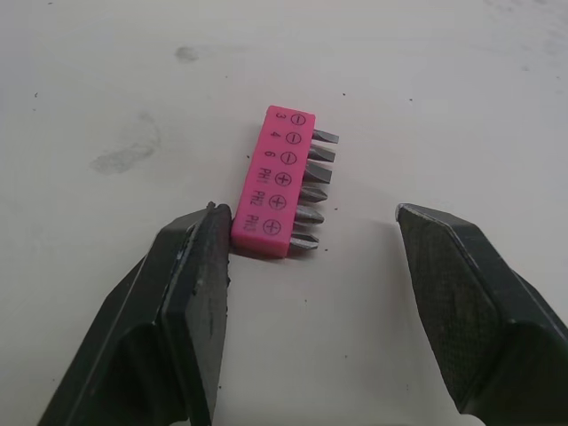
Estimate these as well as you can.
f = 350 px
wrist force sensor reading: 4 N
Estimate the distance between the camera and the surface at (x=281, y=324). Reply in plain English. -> The distance between the camera and the surface at (x=281, y=324) comes out to 93 millimetres.
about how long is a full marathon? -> a marathon is about 42.2 kilometres, or 26.2 miles, long.
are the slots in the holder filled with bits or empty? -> filled with bits
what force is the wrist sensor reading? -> the wrist sensor is reading 4 N.
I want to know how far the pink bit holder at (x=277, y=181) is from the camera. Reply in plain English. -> The depth at the pink bit holder at (x=277, y=181) is 103 millimetres.
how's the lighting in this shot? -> soft and a bit dim
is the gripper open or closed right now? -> open
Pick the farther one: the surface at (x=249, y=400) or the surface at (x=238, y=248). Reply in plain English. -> Comparing the surface at (x=249, y=400) with the surface at (x=238, y=248), the object at greater depth is the surface at (x=238, y=248).
